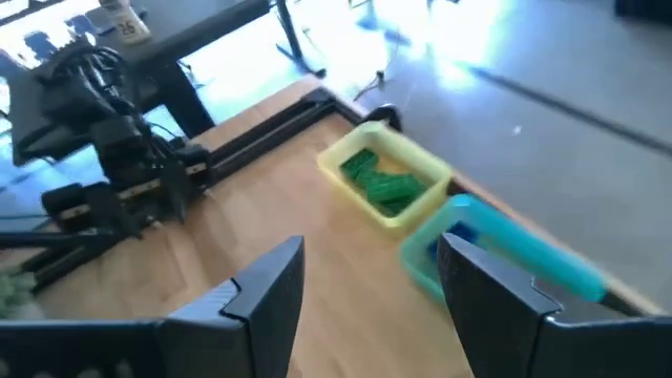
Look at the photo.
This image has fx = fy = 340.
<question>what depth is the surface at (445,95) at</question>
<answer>208.6 cm</answer>
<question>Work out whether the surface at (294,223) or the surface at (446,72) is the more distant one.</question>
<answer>The surface at (446,72)</answer>
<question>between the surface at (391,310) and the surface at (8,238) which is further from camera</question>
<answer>The surface at (8,238)</answer>
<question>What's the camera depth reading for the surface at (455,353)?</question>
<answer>39.5 cm</answer>
